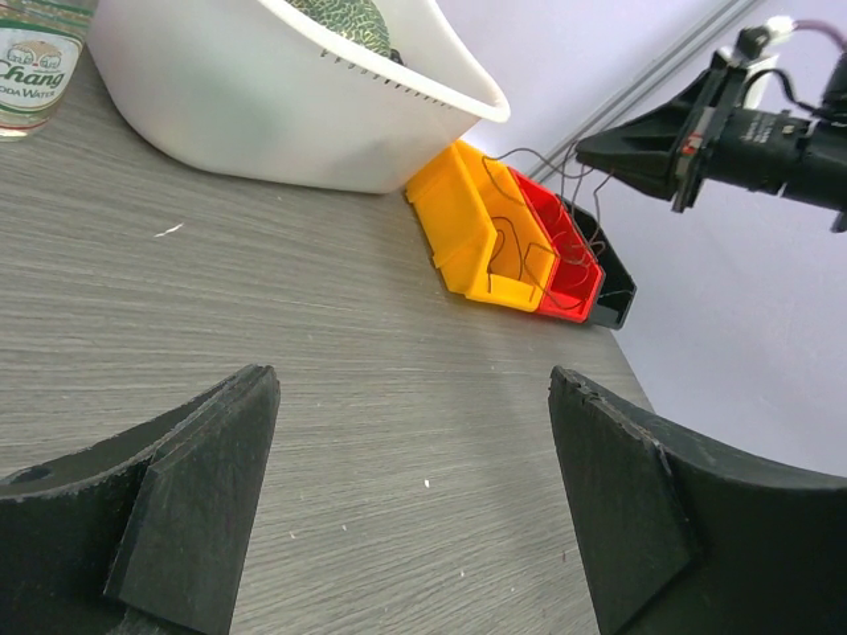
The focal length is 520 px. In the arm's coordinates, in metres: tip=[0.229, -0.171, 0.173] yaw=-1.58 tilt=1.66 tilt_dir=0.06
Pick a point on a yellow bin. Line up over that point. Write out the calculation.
Yellow bin: at (466, 241)
Spot straight below the gripper: (184, 556)
Gap right in the image ≈ 0.152 m
Gap up in the image ≈ 0.317 m
Image right, in the arm's axes = (cos(yaw), sin(yaw)) = (cos(-1.58), sin(-1.58)) = (-0.009, -1.000)
Image up, in the arm's axes = (-sin(yaw), cos(yaw)) = (1.000, -0.009)
Move = gap right × image right + gap up × image up = 0.152 × (-0.009, -1.000) + 0.317 × (1.000, -0.009) = (0.316, -0.155) m
New position = tip + move = (0.229, -0.171) + (0.316, -0.155) = (0.545, -0.326) m
Length of the move = √(0.316² + (-0.155)²) = 0.352 m
Lined up before moving (within 0.02 m)? 0.352 ≥ 0.02, so no
